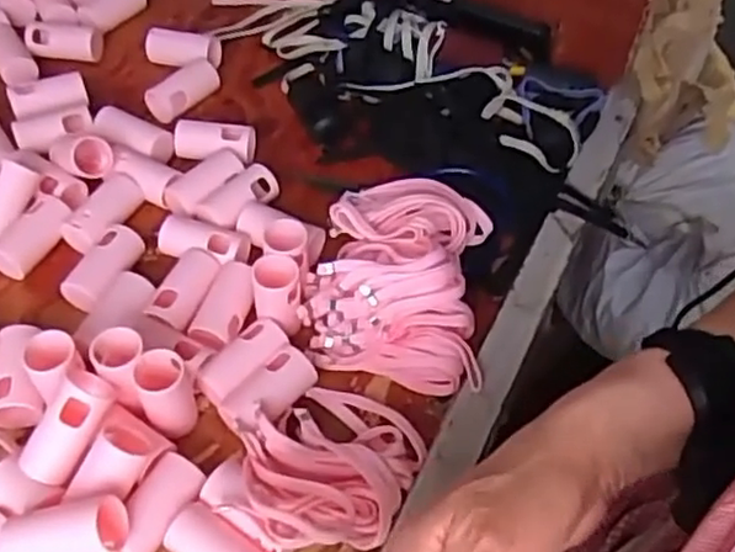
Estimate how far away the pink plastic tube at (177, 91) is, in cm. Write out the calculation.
Opposite edges: (150, 112), (215, 68)
Physical span ≈ 6.9 cm
Span in pixels = √((215 - 150)² + (112 - 68)²) = 78 px
Focal length ≈ 770 px
Distance from the camera = focal length × physical span / span in pixels = 770 × 6.9 / 78 = 68.1 cm
